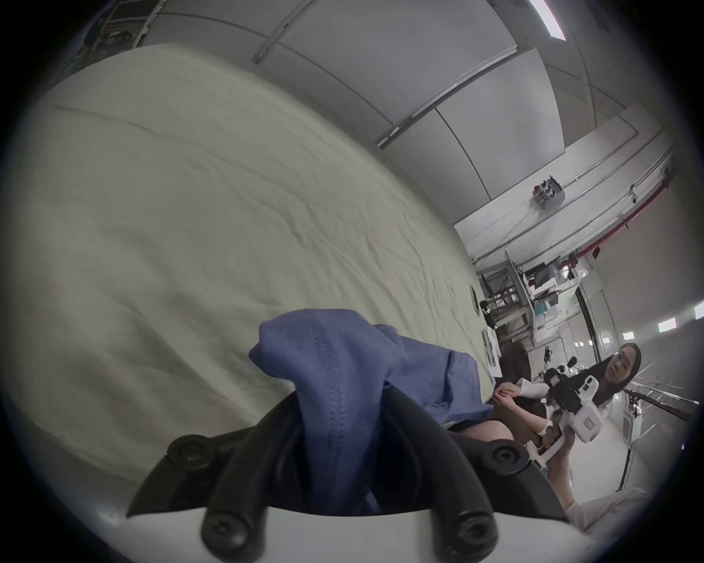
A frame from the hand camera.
From the viewpoint of this photo, the point at (470, 116) is 100.5 centimeters away.
From the viewpoint of this photo, the point at (353, 118) is 107.8 centimeters away.
From the viewpoint of this photo, the point at (227, 297) is 17.2 centimeters away.
From the viewpoint of this photo, the point at (408, 207) is 69.5 centimeters away.
From the viewpoint of this photo, the point at (491, 324) is 90.8 centimeters away.
From the viewpoint of this photo, the point at (359, 159) is 58.1 centimeters away.
From where the picture was taken, the point at (273, 129) is about 33.0 centimeters away.
distance from the point at (359, 159) to the point at (227, 297) is roughly 58.8 centimeters
